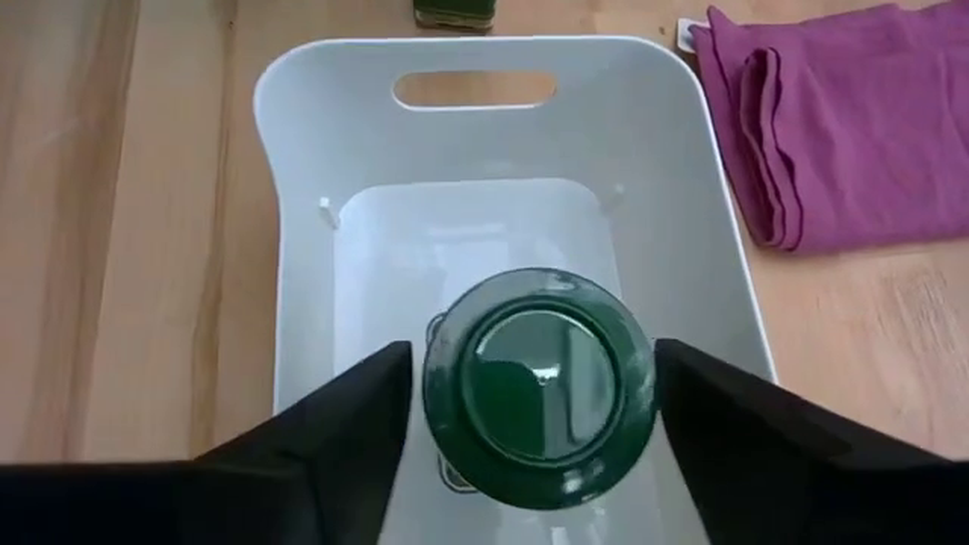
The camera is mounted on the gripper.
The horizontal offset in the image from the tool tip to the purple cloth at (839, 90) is 17cm to the right.
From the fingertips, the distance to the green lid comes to 2cm.
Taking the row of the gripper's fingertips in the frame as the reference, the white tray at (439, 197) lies above it.
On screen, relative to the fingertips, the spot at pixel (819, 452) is lower.
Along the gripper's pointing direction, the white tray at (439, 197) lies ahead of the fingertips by 13cm.
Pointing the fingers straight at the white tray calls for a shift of 3cm to the left and 1cm up.
